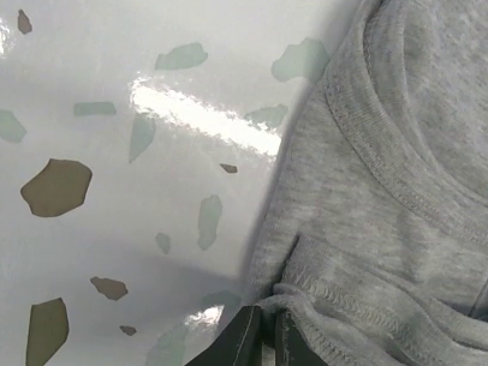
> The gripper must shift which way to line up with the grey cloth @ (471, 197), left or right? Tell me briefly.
Relative to the end effector, the grey cloth @ (471, 197) falls on the right.
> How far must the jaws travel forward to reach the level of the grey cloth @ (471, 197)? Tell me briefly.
To be level with the grey cloth @ (471, 197), the gripper must still advance 49 millimetres.
